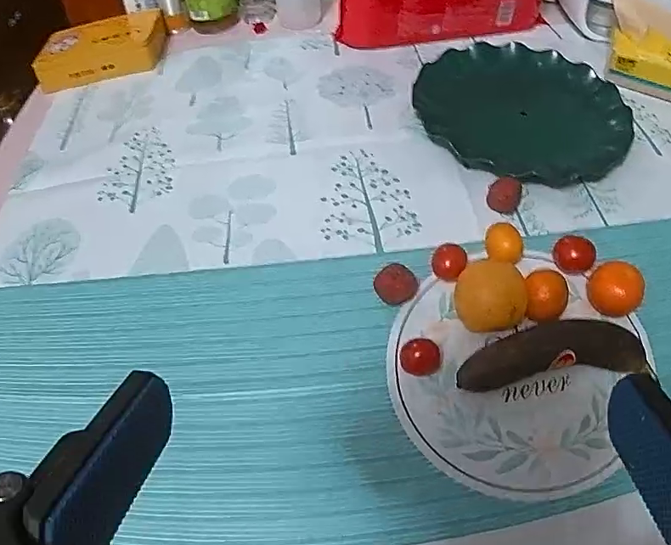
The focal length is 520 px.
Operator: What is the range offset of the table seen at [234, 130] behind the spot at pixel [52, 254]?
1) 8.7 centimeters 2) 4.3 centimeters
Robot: 1) 8.7 centimeters
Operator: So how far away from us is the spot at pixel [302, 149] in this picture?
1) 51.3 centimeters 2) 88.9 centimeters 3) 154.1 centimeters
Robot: 1) 51.3 centimeters
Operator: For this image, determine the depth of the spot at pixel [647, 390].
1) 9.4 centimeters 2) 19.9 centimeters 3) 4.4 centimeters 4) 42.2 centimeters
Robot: 1) 9.4 centimeters
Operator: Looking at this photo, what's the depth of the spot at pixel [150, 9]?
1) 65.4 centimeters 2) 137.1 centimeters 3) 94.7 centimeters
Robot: 1) 65.4 centimeters
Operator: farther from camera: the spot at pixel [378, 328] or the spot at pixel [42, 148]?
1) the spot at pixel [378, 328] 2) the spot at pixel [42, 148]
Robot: 2) the spot at pixel [42, 148]
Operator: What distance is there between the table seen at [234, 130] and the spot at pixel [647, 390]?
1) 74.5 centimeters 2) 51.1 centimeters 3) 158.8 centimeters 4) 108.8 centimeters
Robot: 2) 51.1 centimeters
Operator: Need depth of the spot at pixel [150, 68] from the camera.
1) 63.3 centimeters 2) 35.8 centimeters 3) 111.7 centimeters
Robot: 1) 63.3 centimeters
